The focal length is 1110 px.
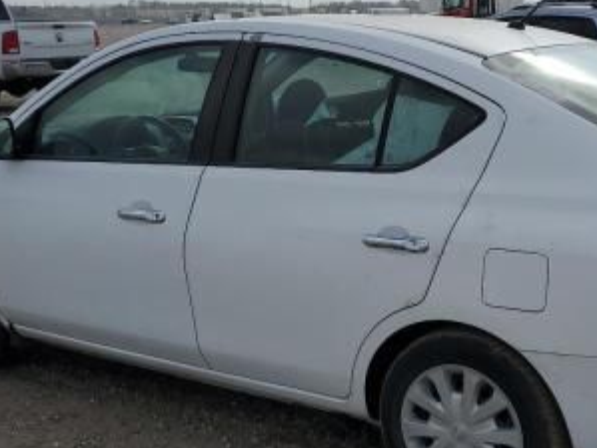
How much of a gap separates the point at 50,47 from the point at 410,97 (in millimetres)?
14398

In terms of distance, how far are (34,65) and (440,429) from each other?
14.6m

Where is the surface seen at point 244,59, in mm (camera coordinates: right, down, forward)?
(-193, -601, 4118)

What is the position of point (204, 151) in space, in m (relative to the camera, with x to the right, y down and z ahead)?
(-0.34, -0.27, 4.12)

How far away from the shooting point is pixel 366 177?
366 centimetres

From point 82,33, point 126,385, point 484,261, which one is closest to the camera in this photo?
point 484,261

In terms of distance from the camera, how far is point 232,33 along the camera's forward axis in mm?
4197

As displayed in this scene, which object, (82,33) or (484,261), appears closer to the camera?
(484,261)

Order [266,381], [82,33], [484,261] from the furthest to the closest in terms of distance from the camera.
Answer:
1. [82,33]
2. [266,381]
3. [484,261]

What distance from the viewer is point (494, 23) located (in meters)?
4.45

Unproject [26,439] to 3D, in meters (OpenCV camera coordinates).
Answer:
(-1.07, 0.85, 4.47)

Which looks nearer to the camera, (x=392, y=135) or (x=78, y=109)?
(x=392, y=135)

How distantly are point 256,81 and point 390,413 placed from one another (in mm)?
1300

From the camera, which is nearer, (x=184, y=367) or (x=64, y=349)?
(x=184, y=367)

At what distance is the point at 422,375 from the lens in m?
3.53

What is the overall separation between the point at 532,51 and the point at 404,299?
104 centimetres

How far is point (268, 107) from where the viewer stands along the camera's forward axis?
4023mm

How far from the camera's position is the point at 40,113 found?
4.73m

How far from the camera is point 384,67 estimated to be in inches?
147

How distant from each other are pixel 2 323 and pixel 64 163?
86 centimetres

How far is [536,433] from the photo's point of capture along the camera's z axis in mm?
3310

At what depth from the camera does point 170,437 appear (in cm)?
442

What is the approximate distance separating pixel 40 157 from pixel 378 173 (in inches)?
67.0
